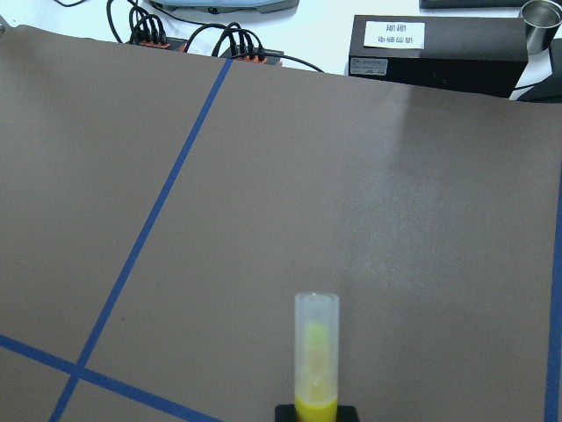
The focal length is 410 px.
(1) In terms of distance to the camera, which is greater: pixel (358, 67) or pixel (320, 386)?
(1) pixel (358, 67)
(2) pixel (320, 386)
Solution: 1
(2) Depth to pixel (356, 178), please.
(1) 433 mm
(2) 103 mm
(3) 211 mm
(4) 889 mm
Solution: 1
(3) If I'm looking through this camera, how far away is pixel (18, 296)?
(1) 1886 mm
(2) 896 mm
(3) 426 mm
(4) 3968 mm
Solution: 3
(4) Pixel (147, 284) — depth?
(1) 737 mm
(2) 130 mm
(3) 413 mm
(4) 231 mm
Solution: 3
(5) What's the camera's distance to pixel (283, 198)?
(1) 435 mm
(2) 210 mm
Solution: 1
